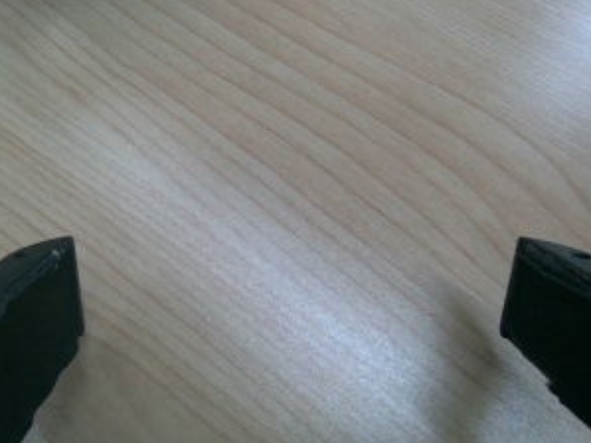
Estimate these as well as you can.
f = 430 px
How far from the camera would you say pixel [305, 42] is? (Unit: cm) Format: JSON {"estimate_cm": 14.7}
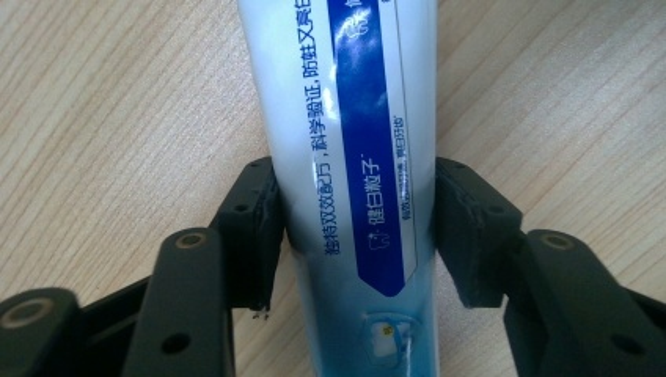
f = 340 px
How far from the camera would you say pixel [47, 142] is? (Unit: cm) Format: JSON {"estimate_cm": 10.4}
